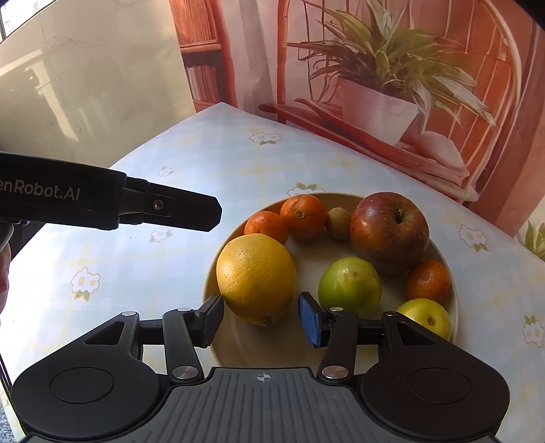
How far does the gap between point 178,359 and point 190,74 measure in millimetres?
707

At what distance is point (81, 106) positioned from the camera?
26.60 inches

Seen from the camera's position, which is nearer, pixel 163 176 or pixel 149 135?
pixel 163 176

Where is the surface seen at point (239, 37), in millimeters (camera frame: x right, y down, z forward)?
(-41, -403, 395)

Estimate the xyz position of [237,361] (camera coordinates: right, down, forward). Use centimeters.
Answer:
(-1.6, 8.4, 15.9)

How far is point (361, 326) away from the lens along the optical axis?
0.086m

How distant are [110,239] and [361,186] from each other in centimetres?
29.6

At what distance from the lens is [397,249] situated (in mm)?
157

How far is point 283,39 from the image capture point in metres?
0.351

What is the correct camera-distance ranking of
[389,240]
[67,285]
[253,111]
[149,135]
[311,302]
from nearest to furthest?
[311,302], [389,240], [67,285], [253,111], [149,135]

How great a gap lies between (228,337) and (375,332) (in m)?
0.114

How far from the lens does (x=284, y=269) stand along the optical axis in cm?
13.6

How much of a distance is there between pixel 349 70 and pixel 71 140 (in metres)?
1.008

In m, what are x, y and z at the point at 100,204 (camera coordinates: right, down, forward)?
(-0.050, -0.010, 0.068)

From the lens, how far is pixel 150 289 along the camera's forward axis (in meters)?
0.213

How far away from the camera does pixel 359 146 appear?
16.20 inches

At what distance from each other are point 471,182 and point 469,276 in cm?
21.1

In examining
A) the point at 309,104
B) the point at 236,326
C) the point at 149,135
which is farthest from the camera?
the point at 149,135

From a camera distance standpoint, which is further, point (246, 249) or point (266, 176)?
point (266, 176)

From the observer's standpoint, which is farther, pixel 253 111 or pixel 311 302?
pixel 253 111

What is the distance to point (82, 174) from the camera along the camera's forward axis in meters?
0.061

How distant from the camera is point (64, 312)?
7.91 inches

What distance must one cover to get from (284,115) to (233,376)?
532mm
